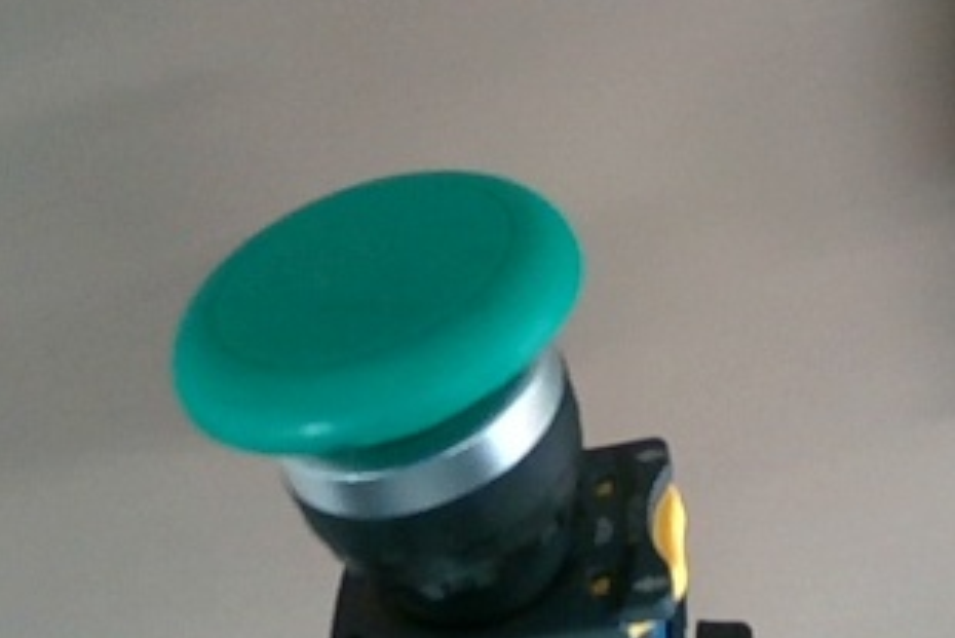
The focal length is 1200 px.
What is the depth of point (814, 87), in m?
0.256
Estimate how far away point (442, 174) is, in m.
0.131
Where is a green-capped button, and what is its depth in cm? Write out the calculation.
Position in the image: (402, 300)
Edge pixels: (180, 392), (572, 235)
Apparent size = √((572 − 180)² + (392 − 235)²) = 422 px
Physical size ≈ 4.0 cm
Distance from the camera = focal length × physical size / apparent size = 1200 × 4.0 / 422 = 11.4 cm
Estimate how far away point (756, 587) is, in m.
0.336
